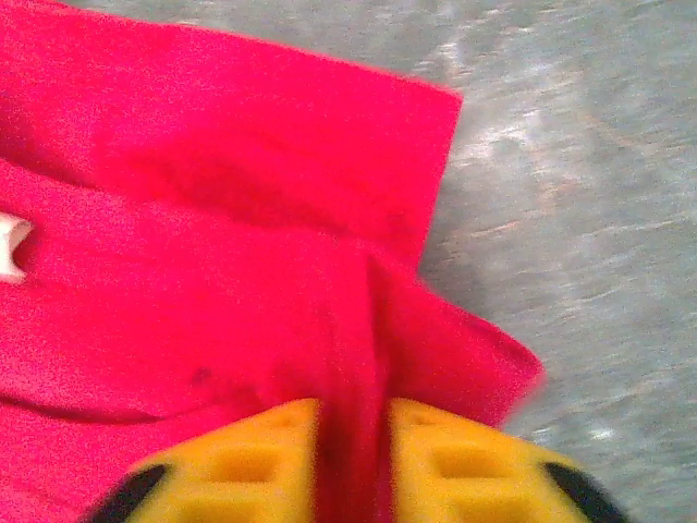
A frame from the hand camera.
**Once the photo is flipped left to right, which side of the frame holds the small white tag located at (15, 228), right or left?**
right

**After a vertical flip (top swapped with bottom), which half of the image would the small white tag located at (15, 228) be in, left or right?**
left

